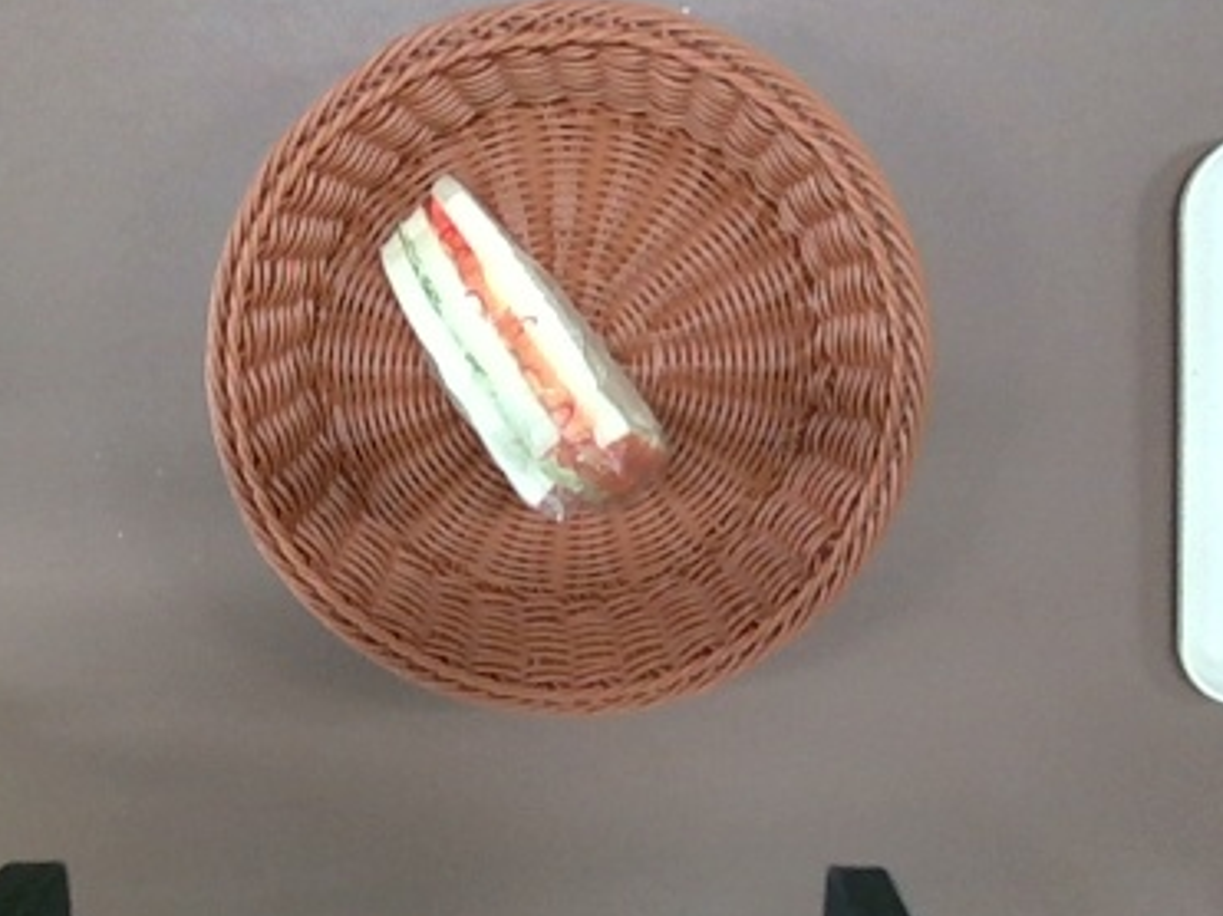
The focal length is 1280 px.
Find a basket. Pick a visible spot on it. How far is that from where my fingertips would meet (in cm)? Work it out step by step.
Where the fingertips would meet: at (458, 884), depth ≈ 16.3 cm
Basket: at (809, 327), depth ≈ 55.7 cm
Forward = object depth − fingertip depth = 55.7 − 16.3 = 39.4 cm
Right of the fingertips ≈ 12.4 cm
Down from the fingertips ≈ -11.7 cm
Straight-line distance = √(forward² + right² + down²) = √(39.4² + 12.4² + (-11.7)²) = 42.9 cm
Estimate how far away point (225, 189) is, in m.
0.556
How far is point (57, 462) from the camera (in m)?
0.585
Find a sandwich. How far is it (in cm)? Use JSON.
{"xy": [519, 357], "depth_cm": 47.4}
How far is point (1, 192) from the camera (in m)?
0.557
